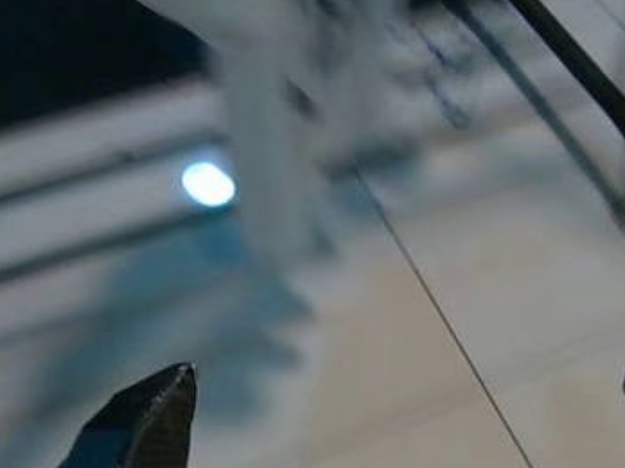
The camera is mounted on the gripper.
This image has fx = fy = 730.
Operator: Is the spot at (x=272, y=357) at less than 200 centimetres from the camera? (yes/no)
Robot: Yes.
Operator: Distance between the spot at (x=70, y=352) and the spot at (x=345, y=413) please
(in cm) Roughly is fine. Spell it out.
Robot: Thirty-three centimetres.
Operator: Report the depth value at the spot at (x=70, y=352). (in cm) Roughly is fine. Spell it out.
Robot: Eighty-six centimetres.
Operator: Guess how far the spot at (x=424, y=305) is from the lens. (in cm) Roughly is fine. Spell it out.
Robot: Eighty-eight centimetres.
Operator: How far does the spot at (x=424, y=305) sit from the spot at (x=42, y=339)? (in cm) Roughly is fine. Spell it out.
Robot: Forty-six centimetres.
